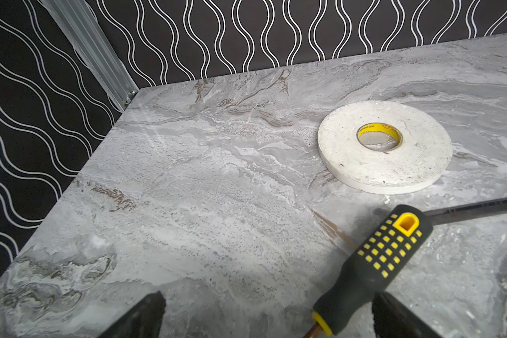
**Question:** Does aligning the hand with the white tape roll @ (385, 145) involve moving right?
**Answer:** yes

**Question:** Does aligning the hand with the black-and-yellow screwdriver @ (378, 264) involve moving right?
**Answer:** yes

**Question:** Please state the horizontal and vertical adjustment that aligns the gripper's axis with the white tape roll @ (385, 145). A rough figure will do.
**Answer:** right by 12 cm / up by 2 cm

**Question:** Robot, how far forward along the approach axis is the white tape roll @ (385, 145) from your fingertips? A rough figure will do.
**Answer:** 14 cm

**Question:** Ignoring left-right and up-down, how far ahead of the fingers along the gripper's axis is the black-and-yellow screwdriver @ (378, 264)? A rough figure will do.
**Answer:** 3 cm

